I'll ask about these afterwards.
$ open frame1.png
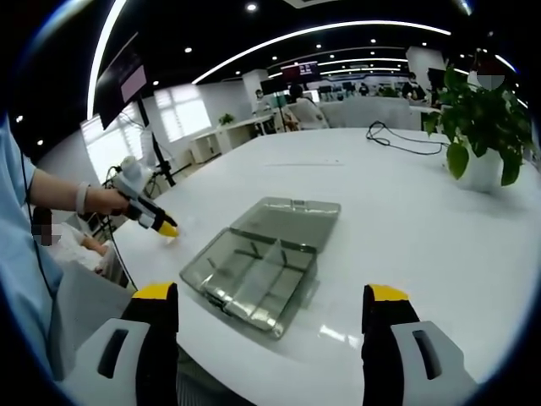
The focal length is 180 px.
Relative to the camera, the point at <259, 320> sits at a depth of 186 millimeters.
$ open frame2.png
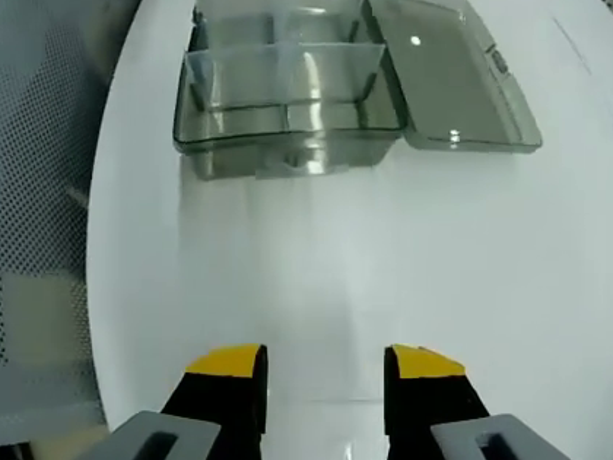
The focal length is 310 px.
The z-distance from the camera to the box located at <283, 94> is 188 millimeters.
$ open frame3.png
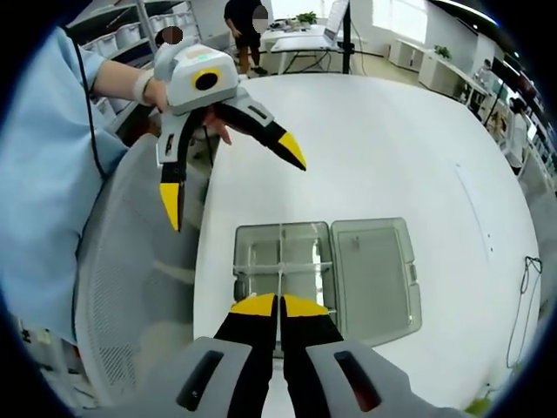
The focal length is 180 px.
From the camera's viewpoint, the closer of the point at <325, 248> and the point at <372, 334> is the point at <372, 334>.
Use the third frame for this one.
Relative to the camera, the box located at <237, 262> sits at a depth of 210 millimeters.
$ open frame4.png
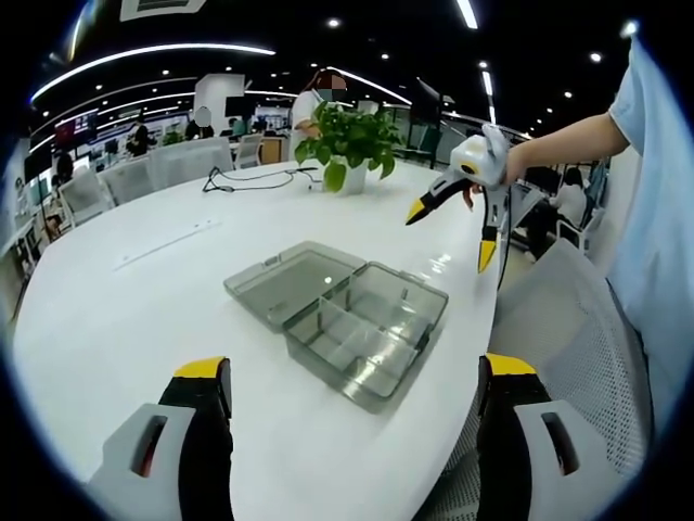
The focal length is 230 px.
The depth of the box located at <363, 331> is 258 millimeters.
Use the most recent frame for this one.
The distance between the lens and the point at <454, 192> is 332 millimeters.
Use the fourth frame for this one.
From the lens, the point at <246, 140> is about 2266 millimeters away.
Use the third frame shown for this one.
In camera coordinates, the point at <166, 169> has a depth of 154 millimeters.
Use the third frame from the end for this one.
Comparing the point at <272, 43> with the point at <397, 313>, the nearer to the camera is the point at <397, 313>.
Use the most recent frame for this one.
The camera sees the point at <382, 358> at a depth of 228 millimeters.
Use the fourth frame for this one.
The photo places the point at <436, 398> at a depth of 187 millimeters.
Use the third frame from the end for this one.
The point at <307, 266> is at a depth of 168 millimeters.
